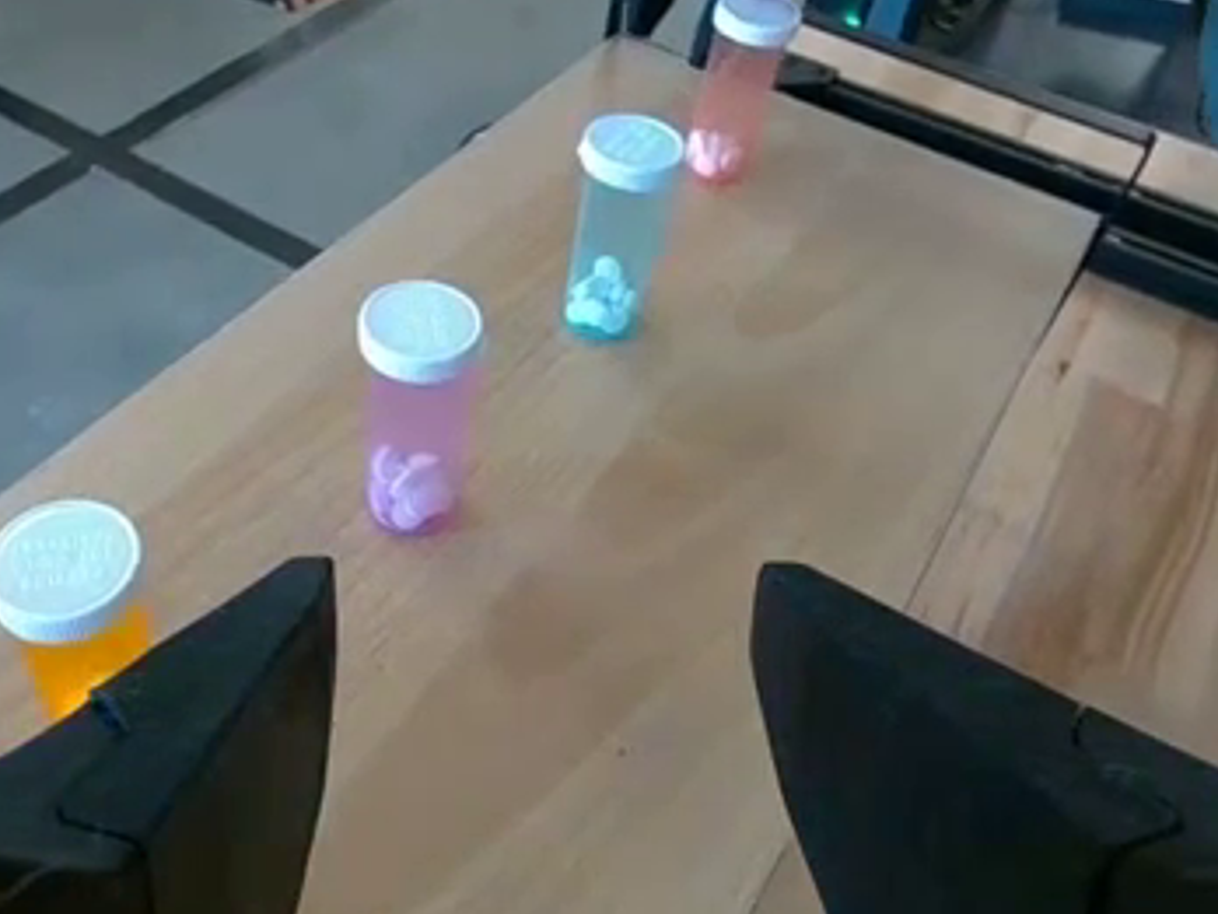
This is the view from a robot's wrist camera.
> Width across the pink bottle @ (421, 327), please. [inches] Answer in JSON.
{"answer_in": 0.9}
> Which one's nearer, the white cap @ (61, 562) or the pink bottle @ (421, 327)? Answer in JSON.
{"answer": "white cap"}
